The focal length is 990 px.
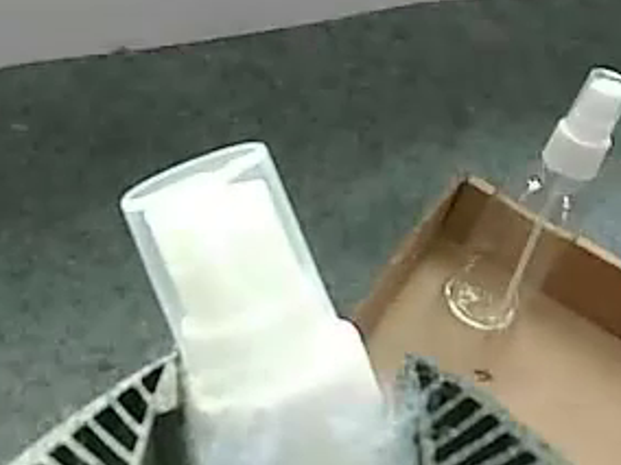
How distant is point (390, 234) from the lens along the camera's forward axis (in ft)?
1.66

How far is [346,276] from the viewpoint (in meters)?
0.48

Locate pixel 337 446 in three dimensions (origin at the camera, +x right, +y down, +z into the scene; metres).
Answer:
(0.003, 0.023, 0.108)

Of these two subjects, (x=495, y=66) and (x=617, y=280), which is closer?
(x=617, y=280)

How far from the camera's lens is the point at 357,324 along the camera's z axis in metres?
0.43

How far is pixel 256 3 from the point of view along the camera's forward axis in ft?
1.80

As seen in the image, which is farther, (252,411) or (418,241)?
(418,241)

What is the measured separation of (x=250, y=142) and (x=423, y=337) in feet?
0.45

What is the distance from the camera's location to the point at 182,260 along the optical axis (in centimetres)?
10.8

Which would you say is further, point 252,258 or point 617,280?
point 617,280

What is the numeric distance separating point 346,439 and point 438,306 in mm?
378

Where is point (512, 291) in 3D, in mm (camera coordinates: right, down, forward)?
(92, 27, 455)

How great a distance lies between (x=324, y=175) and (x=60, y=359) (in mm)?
170

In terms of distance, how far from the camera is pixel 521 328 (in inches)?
19.08

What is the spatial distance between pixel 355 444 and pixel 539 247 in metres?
0.34

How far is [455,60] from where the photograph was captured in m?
0.58

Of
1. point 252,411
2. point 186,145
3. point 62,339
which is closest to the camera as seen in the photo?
point 252,411

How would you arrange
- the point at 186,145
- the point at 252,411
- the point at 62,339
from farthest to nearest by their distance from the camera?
the point at 186,145 → the point at 62,339 → the point at 252,411

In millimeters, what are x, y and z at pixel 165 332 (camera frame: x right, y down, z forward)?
(-66, 46, 446)

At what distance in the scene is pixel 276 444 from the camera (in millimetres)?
107

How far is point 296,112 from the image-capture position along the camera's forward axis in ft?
1.76

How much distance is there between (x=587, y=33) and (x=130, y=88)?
0.29 meters
